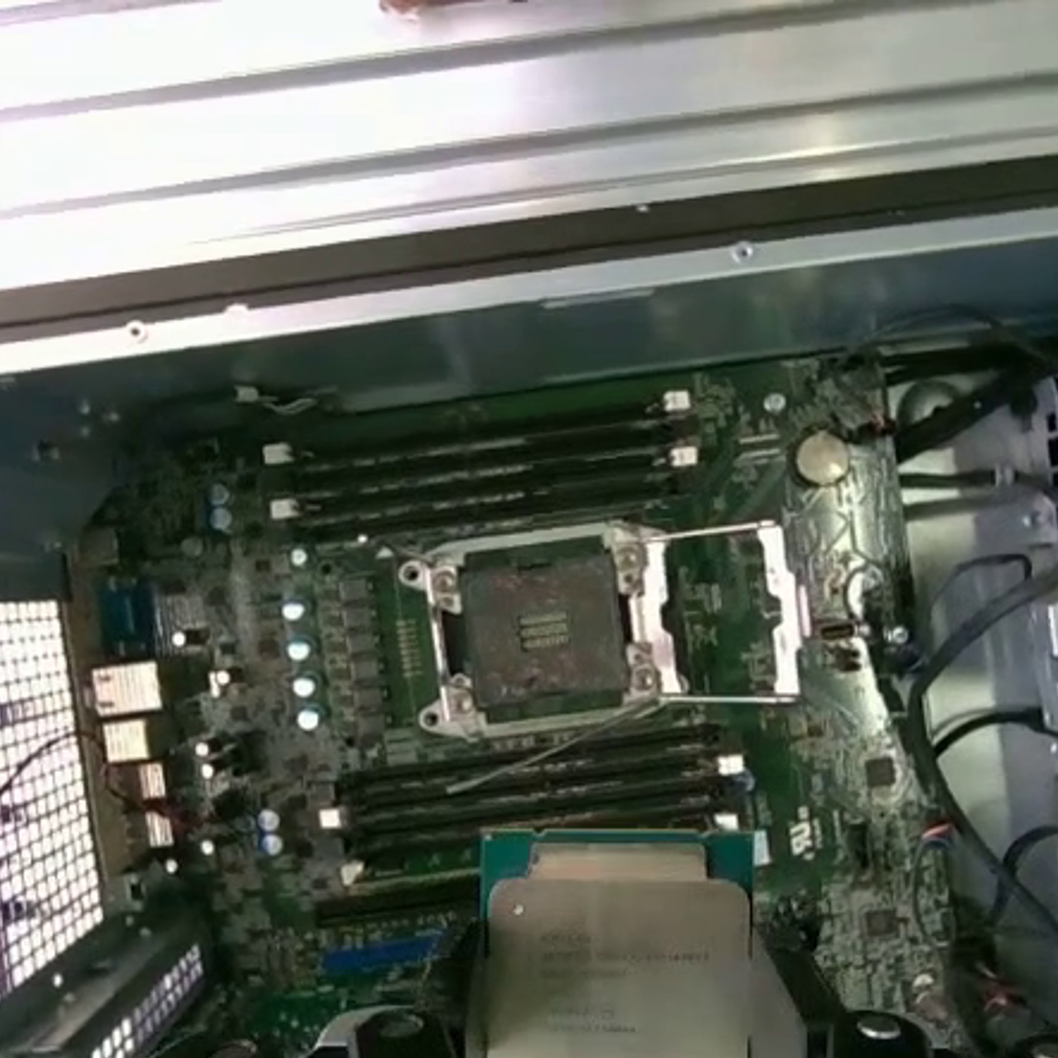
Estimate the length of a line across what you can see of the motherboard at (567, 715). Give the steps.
Real span ≈ 28.6 cm
Edges: (105, 739), (878, 699)
Apparent span = √((878 - 105)² + (739 - 699)²) = 774 px
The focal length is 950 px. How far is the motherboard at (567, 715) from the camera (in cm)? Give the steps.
Depth = focal length × real span / apparent span = 950 × 28.6 / 774 = 35.1 cm
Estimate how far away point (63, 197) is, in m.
0.377
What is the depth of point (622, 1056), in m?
0.153
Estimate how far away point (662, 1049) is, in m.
0.153
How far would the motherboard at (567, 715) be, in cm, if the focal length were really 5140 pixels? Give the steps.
Depth = focal length × real span / apparent span = 5140 × 28.6 / 774 = 189.9 cm
